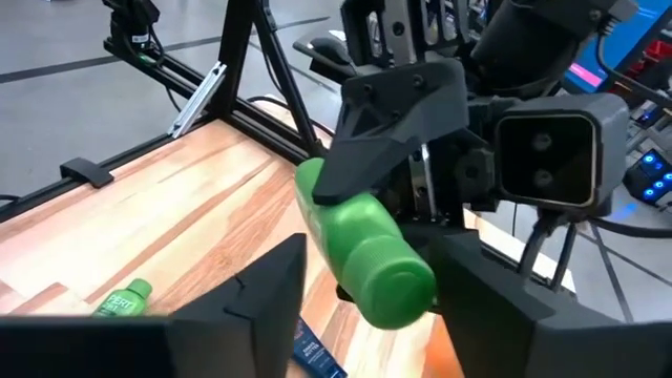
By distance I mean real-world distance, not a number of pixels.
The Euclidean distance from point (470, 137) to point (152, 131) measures 1766 mm.
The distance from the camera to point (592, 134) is 147 mm.
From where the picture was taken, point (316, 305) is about 441 mm away.
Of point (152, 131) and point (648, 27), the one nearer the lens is point (648, 27).
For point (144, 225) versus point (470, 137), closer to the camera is point (470, 137).
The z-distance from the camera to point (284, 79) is 562 mm.
